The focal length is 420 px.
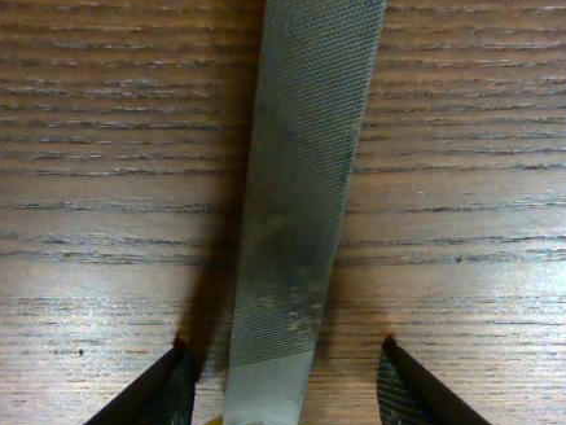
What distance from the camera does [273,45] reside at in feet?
0.18

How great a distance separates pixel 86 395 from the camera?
0.303 ft

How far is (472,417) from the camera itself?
6.1 cm

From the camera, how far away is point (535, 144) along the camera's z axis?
65 mm

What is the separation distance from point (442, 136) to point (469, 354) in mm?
48

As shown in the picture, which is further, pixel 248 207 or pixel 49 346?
pixel 49 346

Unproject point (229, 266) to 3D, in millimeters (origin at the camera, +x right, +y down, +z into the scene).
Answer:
(-9, 10, 76)

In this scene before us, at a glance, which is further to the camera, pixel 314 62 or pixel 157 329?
pixel 157 329

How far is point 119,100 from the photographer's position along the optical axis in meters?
0.06

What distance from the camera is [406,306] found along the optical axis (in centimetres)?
8.0

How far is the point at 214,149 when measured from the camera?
0.07 meters

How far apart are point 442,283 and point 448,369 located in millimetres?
23

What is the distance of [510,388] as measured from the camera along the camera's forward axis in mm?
90

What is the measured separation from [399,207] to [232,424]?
0.05 meters

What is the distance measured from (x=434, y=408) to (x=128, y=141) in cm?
6.3

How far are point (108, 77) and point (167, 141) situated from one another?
0.48 inches

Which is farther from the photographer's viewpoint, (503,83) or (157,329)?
(157,329)

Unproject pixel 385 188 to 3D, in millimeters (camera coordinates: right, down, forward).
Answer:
(17, -4, 69)

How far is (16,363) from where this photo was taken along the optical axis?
8.8 cm

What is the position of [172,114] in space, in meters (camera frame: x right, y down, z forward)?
(-0.016, -0.015, 0.063)
